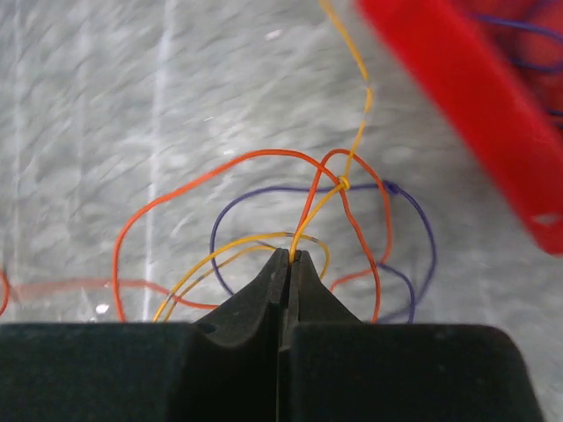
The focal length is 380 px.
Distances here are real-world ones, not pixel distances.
The straight-line distance between the spot at [538, 80] and the spot at [142, 303] is 217 millimeters.
The Euclidean distance from the spot at [351, 222] to the spot at [137, 149] measures 110 millimeters.
Along the camera's viewing axis, the spot at [137, 149] is 192 millimeters out.
Along the camera's viewing axis, the spot at [269, 224] is 188 millimeters out.
